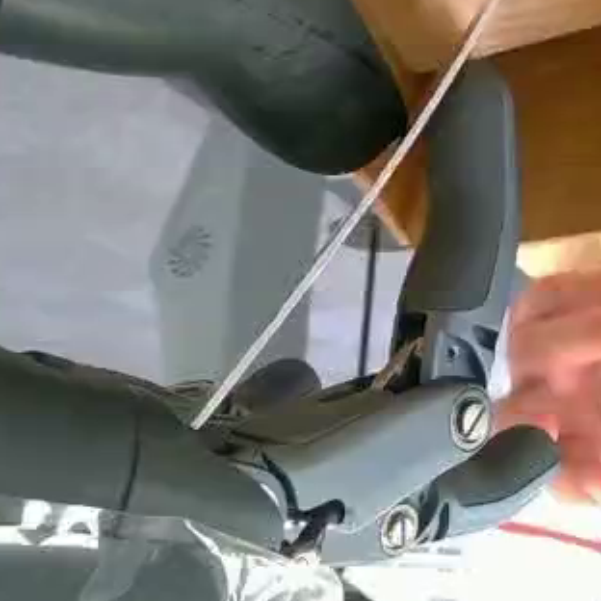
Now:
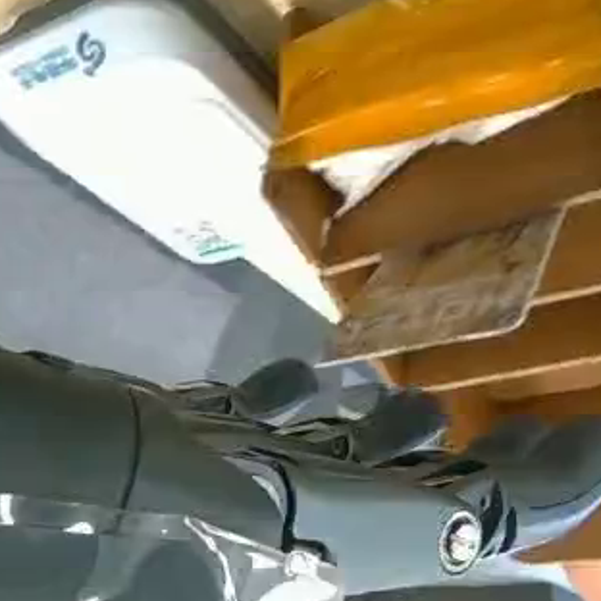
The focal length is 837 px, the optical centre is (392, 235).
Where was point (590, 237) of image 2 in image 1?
out of view
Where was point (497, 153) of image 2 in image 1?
out of view
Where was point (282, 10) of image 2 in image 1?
out of view
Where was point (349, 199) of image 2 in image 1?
out of view
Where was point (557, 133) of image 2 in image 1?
out of view
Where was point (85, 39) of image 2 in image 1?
out of view
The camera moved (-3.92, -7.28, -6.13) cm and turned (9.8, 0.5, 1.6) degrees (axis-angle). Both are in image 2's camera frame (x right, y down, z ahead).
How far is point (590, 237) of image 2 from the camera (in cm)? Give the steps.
Match in image 1: out of view, so can't triangulate
Estimated depth ≈ 22.7 cm
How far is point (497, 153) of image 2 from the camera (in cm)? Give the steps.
Match in image 1: out of view, so can't triangulate
Estimated depth ≈ 22.5 cm
